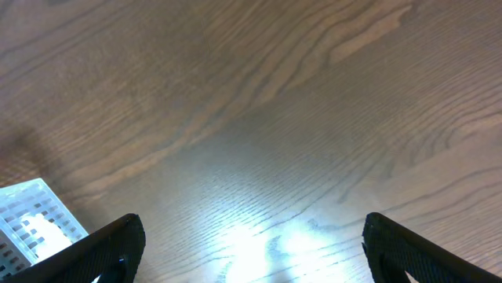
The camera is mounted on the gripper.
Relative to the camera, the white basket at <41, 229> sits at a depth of 12.7 inches.
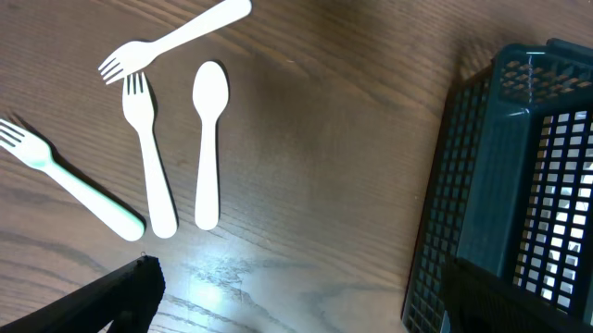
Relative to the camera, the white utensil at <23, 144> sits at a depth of 10.9 inches.
